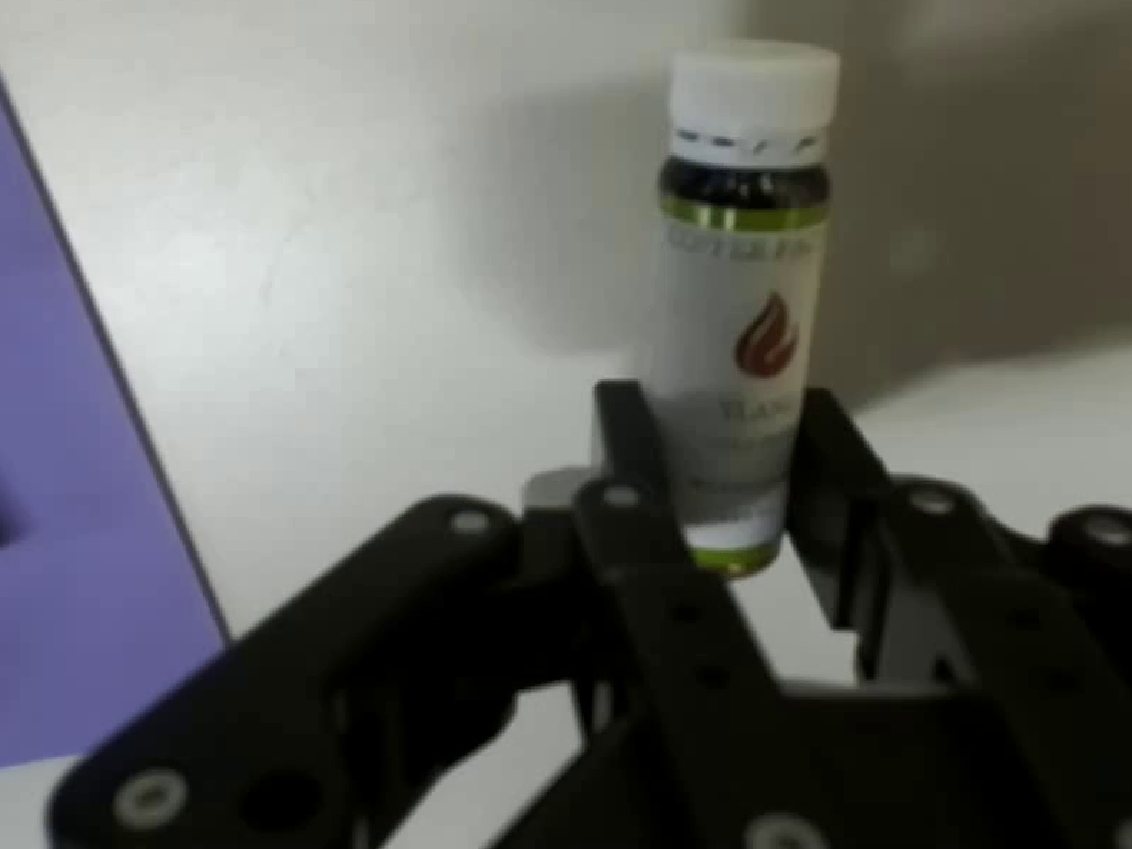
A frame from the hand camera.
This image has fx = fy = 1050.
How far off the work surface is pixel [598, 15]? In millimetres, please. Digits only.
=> 0
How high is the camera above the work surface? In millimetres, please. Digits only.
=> 169
